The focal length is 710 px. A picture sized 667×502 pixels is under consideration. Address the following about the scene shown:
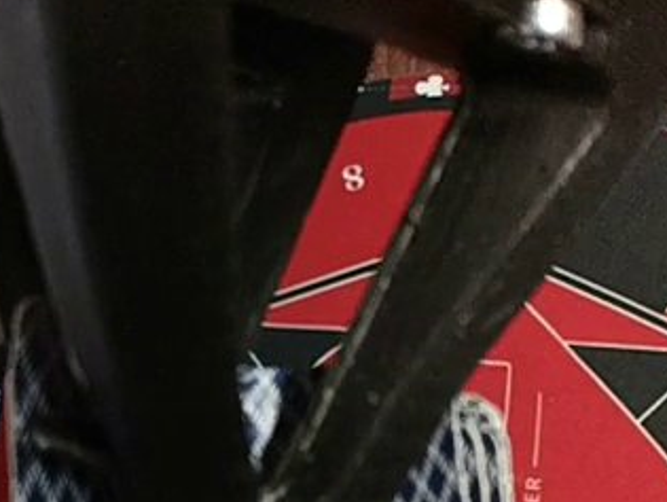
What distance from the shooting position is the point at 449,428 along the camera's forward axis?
0.07m

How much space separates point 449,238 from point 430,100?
29.4cm

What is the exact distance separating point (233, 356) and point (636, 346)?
248 mm

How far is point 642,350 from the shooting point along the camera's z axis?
0.26 m

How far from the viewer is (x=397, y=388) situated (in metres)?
0.06

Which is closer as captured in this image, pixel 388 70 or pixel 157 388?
pixel 157 388

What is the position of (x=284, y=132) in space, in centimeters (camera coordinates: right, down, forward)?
(-0.6, -1.6, 9.4)

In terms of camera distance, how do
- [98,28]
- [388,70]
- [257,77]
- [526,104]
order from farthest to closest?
1. [388,70]
2. [257,77]
3. [526,104]
4. [98,28]

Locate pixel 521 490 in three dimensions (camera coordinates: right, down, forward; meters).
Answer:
(0.071, 0.086, 0.246)

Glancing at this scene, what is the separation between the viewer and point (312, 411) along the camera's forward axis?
0.06m

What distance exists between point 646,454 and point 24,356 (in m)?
0.24

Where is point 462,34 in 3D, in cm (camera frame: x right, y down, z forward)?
(1.0, -1.7, 5.3)

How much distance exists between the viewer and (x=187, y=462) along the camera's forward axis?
0.172 feet

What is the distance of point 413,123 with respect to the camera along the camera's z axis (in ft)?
1.11

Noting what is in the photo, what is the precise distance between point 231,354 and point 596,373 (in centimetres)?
24.0

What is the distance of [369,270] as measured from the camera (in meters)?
0.31

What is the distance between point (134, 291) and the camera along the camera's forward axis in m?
0.04

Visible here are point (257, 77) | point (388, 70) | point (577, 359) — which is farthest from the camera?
point (388, 70)

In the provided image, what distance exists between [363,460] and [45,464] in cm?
3.0

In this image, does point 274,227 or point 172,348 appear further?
point 274,227

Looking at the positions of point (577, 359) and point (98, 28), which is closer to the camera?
point (98, 28)

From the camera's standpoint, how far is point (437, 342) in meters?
0.06
